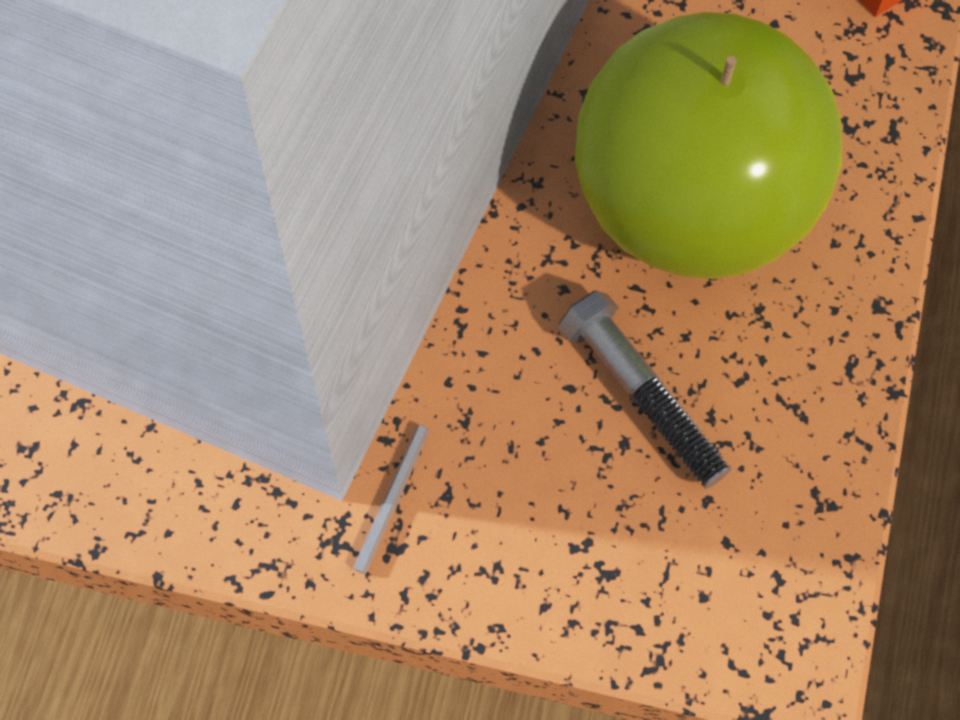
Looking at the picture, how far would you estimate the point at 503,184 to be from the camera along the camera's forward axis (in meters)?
0.489

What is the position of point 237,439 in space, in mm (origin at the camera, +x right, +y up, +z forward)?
(-66, -22, 440)

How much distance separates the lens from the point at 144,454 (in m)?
0.456

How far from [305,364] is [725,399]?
0.152m

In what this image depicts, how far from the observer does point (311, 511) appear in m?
0.450

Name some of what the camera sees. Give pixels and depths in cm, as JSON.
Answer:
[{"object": "bolt", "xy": [642, 384], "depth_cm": 45.3}]

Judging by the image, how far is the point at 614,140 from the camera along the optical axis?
43.2cm

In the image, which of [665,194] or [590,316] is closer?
[665,194]

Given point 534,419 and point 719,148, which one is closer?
point 719,148

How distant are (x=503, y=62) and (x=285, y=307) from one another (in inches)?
4.98

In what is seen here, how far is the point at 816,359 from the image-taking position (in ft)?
1.538

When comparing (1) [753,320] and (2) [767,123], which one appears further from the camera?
(1) [753,320]

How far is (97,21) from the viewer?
252mm

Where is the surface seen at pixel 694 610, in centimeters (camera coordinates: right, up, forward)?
(5.9, -6.8, 44.0)

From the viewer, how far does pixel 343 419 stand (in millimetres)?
412

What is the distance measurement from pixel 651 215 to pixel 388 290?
7.7 centimetres

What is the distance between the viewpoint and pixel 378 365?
1.400 ft

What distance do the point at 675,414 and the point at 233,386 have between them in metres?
0.127
